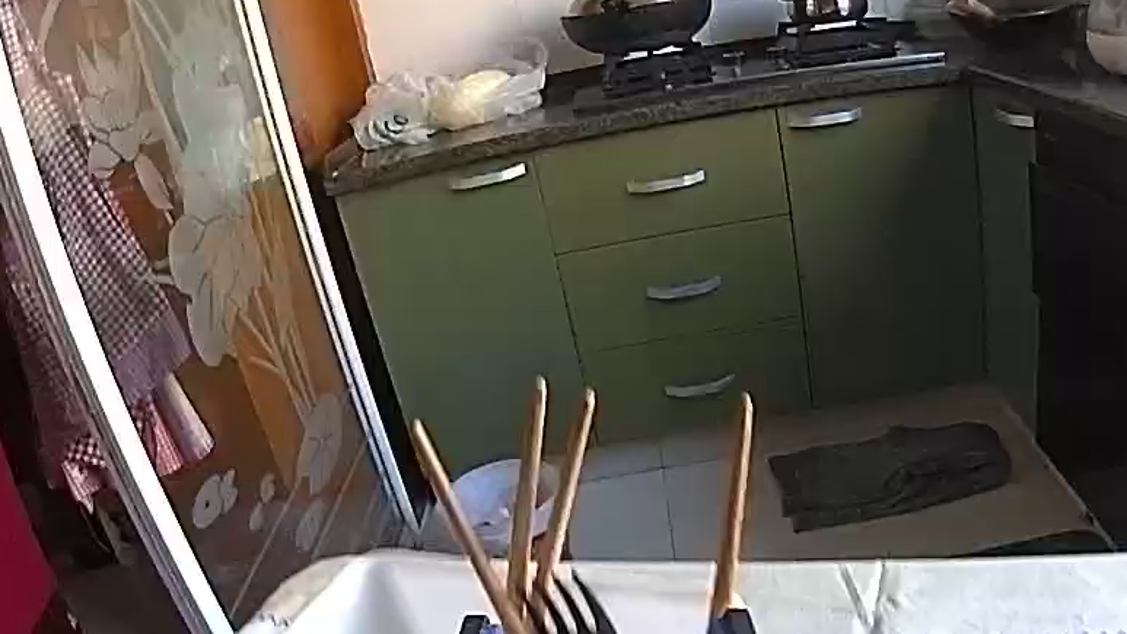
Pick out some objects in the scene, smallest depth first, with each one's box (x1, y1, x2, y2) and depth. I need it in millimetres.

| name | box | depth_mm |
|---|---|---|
| gas stove | [566, 20, 948, 112] | 1716 |
| dark floor mat | [768, 421, 1012, 533] | 1774 |

